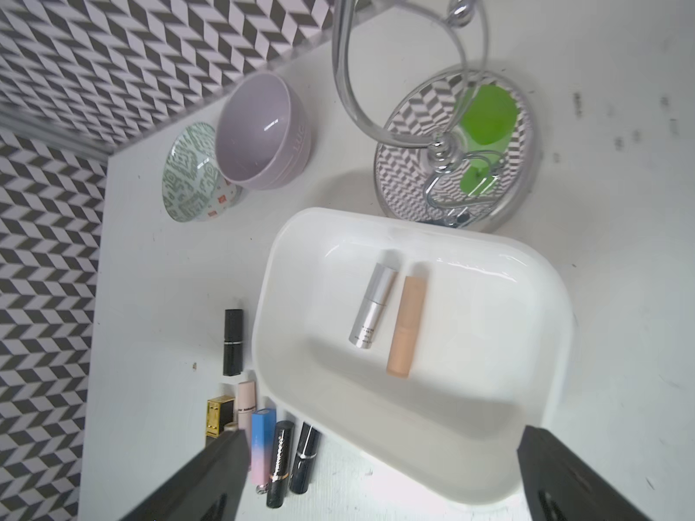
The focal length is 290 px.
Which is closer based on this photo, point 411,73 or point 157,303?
point 411,73

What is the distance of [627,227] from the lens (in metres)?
0.192

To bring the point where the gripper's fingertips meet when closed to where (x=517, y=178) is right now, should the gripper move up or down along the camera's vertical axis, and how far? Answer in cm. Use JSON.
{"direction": "up", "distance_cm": 11.4}

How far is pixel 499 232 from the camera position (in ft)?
0.769

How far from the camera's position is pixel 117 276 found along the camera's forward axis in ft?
1.913

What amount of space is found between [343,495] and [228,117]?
0.414m

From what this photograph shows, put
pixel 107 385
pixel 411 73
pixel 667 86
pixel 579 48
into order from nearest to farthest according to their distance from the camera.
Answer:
pixel 667 86 → pixel 579 48 → pixel 411 73 → pixel 107 385

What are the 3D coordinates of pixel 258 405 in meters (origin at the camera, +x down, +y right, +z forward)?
(0.166, -0.107, 0.356)

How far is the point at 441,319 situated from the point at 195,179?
395 mm

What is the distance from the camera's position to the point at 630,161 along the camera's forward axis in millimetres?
197

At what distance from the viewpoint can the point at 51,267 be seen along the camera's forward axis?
58.3cm

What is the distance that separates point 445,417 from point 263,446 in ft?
0.671

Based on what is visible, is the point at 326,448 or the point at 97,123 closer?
the point at 326,448

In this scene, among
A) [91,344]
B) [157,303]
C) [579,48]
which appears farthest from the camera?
[91,344]

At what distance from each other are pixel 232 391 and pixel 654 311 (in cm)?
42.7

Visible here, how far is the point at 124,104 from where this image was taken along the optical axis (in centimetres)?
52.8

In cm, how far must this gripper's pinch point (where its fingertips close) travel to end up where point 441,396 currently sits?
17.5

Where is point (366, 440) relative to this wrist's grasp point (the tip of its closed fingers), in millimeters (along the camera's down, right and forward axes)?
(74, 4, 125)

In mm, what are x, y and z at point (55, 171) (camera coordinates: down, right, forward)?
(-157, -558, 606)

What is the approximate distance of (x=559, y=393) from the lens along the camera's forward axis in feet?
0.498

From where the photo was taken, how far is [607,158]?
20.4cm

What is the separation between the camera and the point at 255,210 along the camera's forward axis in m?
0.394

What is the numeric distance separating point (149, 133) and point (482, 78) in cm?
60.2

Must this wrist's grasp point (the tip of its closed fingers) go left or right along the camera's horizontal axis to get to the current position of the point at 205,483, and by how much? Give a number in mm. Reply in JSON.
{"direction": "left", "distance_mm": 46}

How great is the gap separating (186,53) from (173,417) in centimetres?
48.7

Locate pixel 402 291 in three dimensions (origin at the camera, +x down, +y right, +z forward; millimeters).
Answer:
(28, 52, 267)

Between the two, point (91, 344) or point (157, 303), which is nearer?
point (157, 303)
